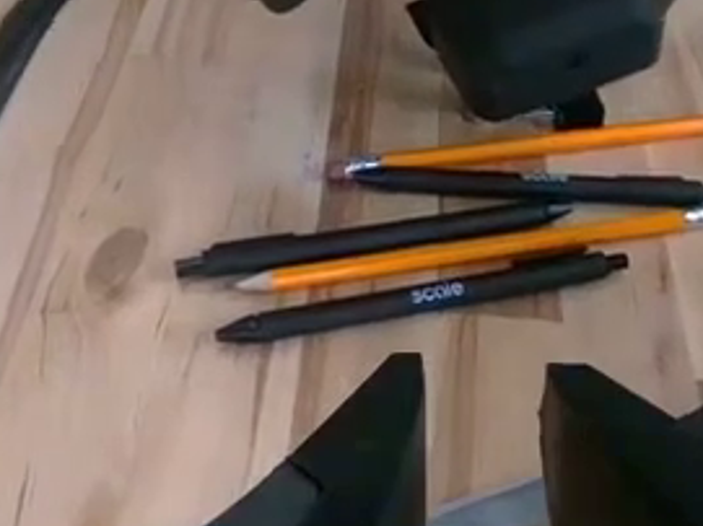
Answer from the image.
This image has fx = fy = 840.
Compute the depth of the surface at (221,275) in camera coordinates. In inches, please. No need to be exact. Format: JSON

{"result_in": 11}

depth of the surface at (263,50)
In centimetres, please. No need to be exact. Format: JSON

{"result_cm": 36}

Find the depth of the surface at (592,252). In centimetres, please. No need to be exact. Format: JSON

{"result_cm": 31}

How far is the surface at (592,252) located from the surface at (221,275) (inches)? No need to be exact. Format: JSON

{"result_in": 5}

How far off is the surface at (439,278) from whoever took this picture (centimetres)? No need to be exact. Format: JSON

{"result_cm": 29}

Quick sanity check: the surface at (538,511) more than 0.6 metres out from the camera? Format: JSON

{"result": false}

